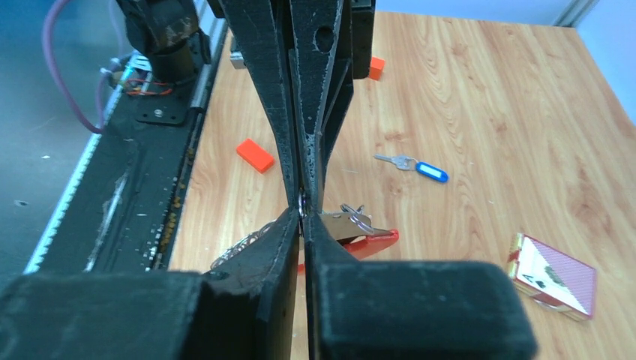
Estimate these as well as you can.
> I want to know how far the key seen at (403, 162) is from the camera. Tell me briefly.
Estimated at 464 mm.
> Depth to the point at (76, 79), please. Tell me briefly.
489 mm or so.
> depth of the point at (514, 55)
Answer in a sentence.
I'd estimate 613 mm.
> What's the camera's distance to the point at (215, 27)? Answer in a sentence.
It's roughly 565 mm from the lens.
> What's the range from the camera to the point at (270, 101)? Tell me briefly.
Looks like 134 mm.
> When you look at this photo, can you tell me which of the two, the point at (361, 228) or the point at (474, 30), is positioned farther away from the camera that took it? Answer in a sentence.
The point at (474, 30) is further.
> From where this photo was taken, how far away is the point at (567, 74)? Tell me briefly.
Roughly 596 mm from the viewpoint.
> What distance separates the key seen at (403, 162) from the point at (514, 55)? Tell me briefly.
roughly 366 mm
